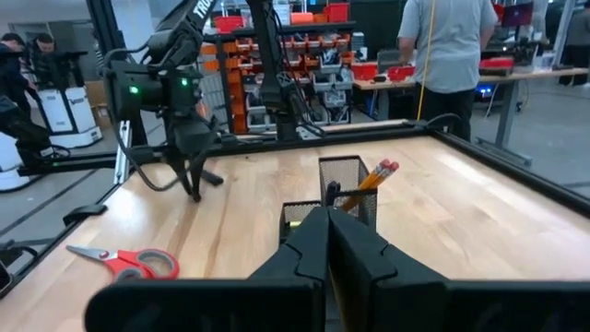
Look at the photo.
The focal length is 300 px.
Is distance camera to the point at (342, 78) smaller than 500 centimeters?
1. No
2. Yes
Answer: 2
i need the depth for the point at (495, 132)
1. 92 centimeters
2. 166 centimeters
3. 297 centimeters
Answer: 3
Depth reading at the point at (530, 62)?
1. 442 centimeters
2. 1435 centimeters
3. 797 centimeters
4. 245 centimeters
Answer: 4
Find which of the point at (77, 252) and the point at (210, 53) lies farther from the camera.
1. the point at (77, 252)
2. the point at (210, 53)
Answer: 2
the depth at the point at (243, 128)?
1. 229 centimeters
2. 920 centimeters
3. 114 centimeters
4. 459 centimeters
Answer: 1
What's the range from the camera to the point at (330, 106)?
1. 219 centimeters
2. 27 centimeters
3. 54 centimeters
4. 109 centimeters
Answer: 1
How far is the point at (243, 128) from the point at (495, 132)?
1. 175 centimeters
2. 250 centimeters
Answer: 2
